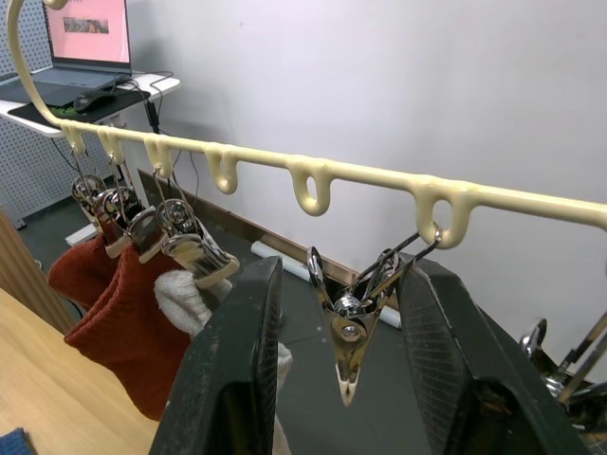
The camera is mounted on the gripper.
Q1. Distance of pixel (132, 90) from the lens?
A) 187 cm
B) 344 cm
C) 633 cm
D) 102 cm
A1. D)

Q2. What's the depth to the empty clip @ (349, 328)?
A) 18 cm
B) 10 cm
C) 32 cm
A2. B)

Q3. Give me the range from the camera to pixel (8, 375).
A) 20 cm
B) 35 cm
A3. B)

Q4. Is pixel (270, 347) nearer the camera than pixel (586, 17), or is it the reverse?
A) pixel (586, 17)
B) pixel (270, 347)
A4. B)

Q5. What depth does the camera see pixel (96, 375) at?
A) 35 cm
B) 53 cm
A5. A)

Q6. Please report the distance between the lens and pixel (77, 191).
A) 19 cm
B) 36 cm
C) 10 cm
A6. A)

Q7. Along the viewing direction, how far away is pixel (34, 304)?
A) 79 cm
B) 45 cm
A7. B)

Q8. Can you measure pixel (34, 304) to the empty clip @ (349, 328)?
A) 12 cm
B) 24 cm
C) 104 cm
D) 50 cm
A8. D)

